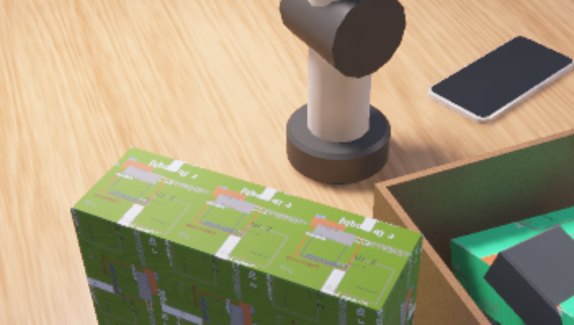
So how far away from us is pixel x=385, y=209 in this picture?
53.0 cm
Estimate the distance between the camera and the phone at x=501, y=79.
91.7 cm
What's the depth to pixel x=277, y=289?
41.6 cm
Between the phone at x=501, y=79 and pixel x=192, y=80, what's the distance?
31.7 cm
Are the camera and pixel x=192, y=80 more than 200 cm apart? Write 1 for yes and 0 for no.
0
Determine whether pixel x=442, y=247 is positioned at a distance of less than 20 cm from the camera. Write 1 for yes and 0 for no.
0
